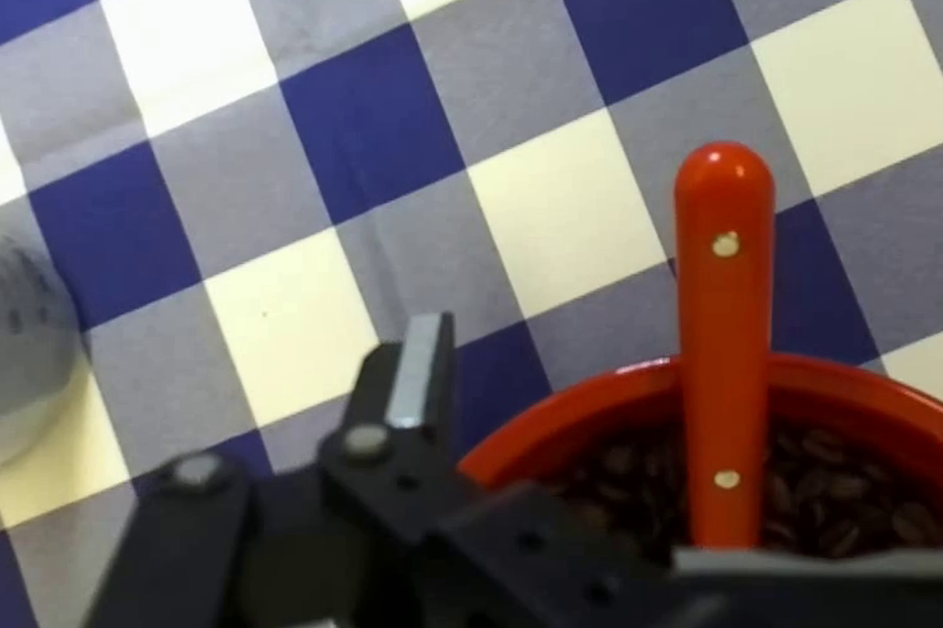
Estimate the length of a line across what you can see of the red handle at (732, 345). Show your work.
Real size ≈ 1.7 cm
Endpoints: (680, 345), (768, 345)
Apparent size = 768 − 680 = 88 px
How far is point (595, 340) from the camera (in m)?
0.252
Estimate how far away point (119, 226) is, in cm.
27.0
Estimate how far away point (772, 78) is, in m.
0.246
